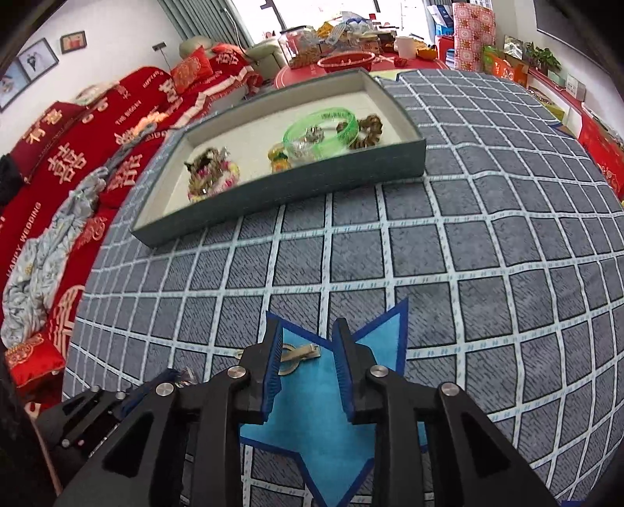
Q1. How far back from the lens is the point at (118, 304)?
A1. 21.4 cm

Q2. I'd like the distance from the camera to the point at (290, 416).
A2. 11.6 cm

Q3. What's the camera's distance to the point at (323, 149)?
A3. 18.4 cm

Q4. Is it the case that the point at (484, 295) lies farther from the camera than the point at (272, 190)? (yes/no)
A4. No

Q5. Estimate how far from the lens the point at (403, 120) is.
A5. 17.1 cm

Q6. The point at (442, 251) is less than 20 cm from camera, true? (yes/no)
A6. Yes

